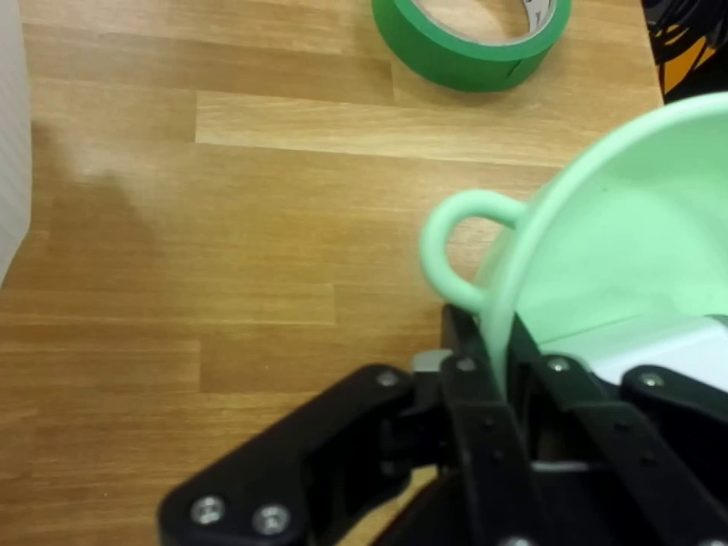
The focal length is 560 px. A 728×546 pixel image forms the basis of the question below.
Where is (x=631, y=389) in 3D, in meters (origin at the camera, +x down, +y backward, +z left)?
(0.025, -0.118, -0.057)

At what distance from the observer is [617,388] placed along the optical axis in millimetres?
123

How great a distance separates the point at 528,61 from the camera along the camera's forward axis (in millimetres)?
268

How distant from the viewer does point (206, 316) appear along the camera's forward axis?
8.85 inches

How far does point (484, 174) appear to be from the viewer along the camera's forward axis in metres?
0.27

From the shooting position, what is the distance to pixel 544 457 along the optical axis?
12.0 centimetres

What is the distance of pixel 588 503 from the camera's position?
0.09m

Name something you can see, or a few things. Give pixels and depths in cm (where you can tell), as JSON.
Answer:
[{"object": "tape", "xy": [469, 32]}, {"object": "bowl", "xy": [687, 214], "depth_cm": 18.6}]

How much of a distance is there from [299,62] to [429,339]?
0.15 m

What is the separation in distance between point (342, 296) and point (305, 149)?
0.233 ft

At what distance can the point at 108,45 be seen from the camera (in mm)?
254

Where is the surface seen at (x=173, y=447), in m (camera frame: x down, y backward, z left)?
(0.065, -0.209, 0.071)

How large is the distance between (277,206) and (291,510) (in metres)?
0.17

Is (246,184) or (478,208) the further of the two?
(246,184)

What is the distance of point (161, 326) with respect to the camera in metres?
0.22

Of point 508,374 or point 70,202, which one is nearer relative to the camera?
point 508,374

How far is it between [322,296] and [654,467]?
0.540 feet

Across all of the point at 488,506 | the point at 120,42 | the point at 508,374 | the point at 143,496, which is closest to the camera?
the point at 488,506
